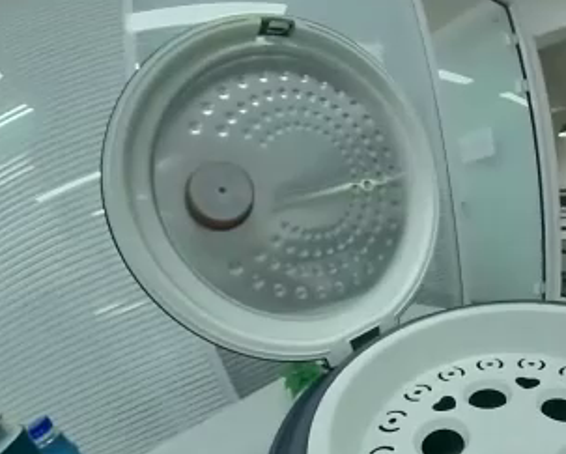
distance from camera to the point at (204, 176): 0.199 metres.
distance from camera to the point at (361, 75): 0.258 metres.
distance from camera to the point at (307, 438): 0.105 metres.
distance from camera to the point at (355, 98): 0.260 metres.
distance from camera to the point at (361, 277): 0.233 metres.
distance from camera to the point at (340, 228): 0.234 metres.
